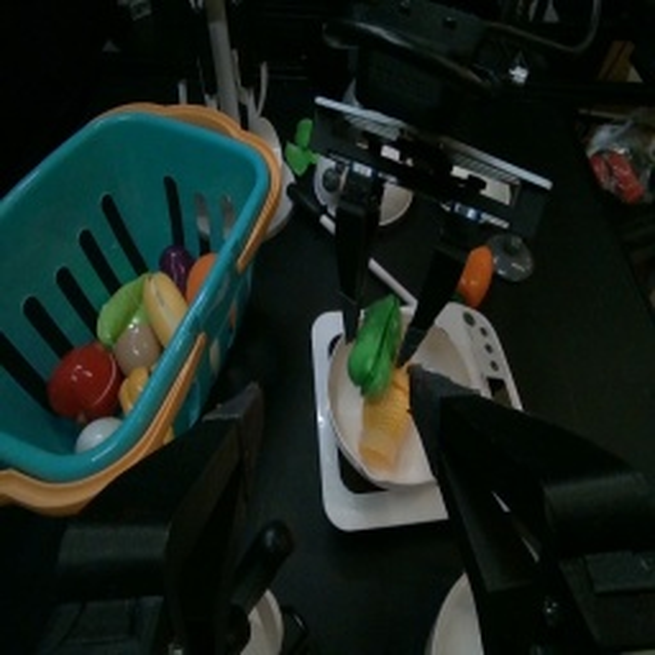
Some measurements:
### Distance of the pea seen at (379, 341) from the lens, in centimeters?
Approximately 29.2 cm.

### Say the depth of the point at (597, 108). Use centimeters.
Around 65.2 cm.

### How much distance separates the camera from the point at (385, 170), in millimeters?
About 217 mm from the camera.

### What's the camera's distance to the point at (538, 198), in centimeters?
I'd estimate 19.0 cm.

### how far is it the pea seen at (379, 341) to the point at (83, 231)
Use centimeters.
It comes to 28.8 cm.

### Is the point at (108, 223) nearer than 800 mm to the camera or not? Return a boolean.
True

